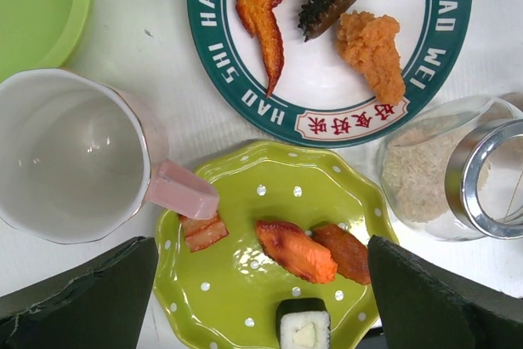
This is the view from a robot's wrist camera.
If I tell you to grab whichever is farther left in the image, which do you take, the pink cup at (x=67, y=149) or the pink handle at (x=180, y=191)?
the pink cup
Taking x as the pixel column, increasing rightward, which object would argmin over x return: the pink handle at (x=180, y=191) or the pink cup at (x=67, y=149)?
the pink cup
